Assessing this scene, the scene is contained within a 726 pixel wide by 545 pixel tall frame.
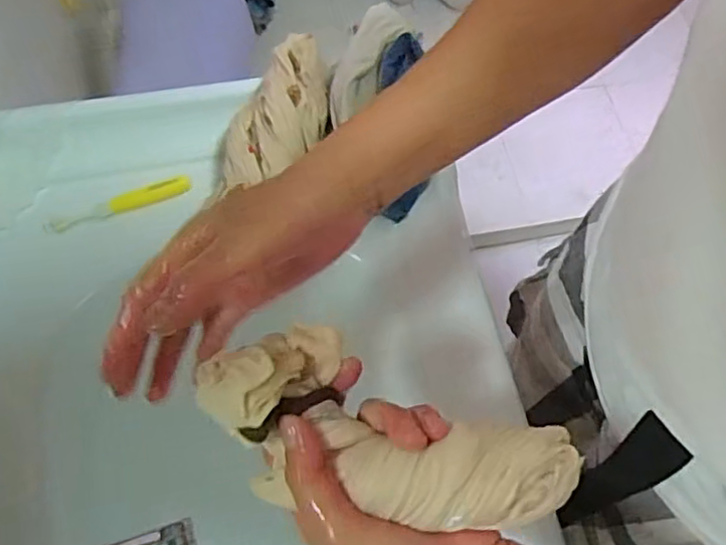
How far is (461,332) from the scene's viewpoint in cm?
52.8

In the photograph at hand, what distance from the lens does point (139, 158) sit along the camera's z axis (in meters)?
0.584

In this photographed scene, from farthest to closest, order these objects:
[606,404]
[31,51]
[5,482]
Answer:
[31,51], [5,482], [606,404]

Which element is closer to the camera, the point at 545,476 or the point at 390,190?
the point at 545,476

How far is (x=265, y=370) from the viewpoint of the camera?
12.11 inches

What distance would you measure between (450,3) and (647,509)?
4.808 feet

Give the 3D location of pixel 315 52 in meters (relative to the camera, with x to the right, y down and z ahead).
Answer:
(-0.041, -0.190, 0.567)

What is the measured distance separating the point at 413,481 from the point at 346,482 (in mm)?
32

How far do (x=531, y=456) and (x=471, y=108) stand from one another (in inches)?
7.28

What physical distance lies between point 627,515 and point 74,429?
446 mm

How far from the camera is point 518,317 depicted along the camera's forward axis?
75.7 cm

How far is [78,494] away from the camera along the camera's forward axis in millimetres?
542

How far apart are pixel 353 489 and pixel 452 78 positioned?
21.9 cm

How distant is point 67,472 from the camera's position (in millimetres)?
543

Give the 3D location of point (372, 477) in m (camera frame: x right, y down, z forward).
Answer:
(0.005, 0.097, 0.310)

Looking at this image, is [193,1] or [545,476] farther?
[193,1]

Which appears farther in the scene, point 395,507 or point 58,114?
point 58,114

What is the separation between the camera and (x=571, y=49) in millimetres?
368

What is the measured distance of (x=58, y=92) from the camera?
5.363ft

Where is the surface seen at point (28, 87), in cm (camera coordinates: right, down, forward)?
(-81.1, -44.8, 158.8)

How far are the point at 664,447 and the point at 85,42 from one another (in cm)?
164.6

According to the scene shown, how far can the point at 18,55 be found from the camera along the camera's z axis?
1.535 m

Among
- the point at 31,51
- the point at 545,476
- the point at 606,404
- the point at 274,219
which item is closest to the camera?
the point at 545,476
